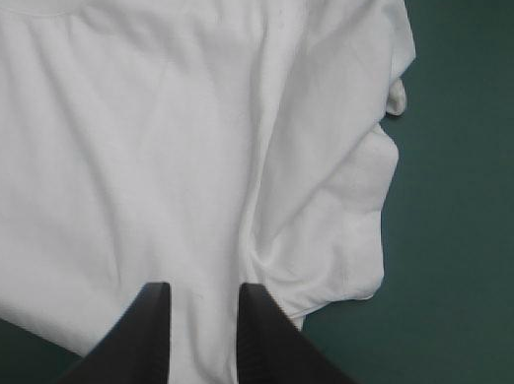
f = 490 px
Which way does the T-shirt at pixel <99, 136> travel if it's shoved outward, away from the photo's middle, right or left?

left

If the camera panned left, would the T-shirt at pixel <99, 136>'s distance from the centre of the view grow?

no

